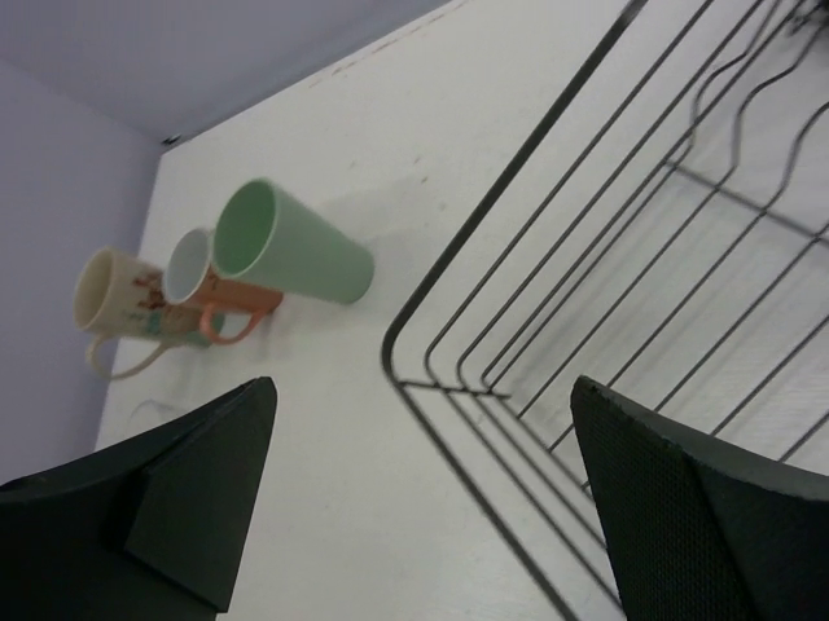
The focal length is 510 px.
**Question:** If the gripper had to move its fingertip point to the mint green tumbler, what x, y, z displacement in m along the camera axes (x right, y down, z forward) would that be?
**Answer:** -0.113, -0.075, 0.234

